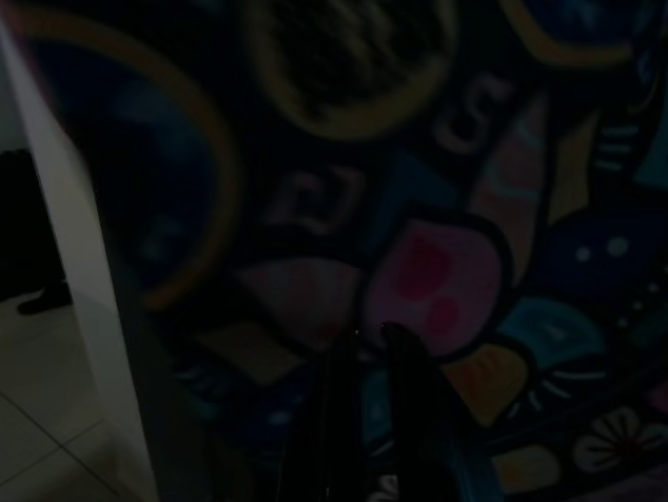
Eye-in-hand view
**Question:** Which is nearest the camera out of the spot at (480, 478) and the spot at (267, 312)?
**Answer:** spot at (480, 478)

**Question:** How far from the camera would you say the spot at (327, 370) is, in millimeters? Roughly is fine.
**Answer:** 76

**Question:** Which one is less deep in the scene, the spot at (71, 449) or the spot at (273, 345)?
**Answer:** spot at (273, 345)

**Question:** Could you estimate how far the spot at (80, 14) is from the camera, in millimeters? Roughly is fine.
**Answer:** 87

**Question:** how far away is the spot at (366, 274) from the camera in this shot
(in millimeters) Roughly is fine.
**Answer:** 110

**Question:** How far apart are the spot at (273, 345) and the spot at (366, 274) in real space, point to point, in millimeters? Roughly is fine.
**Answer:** 29

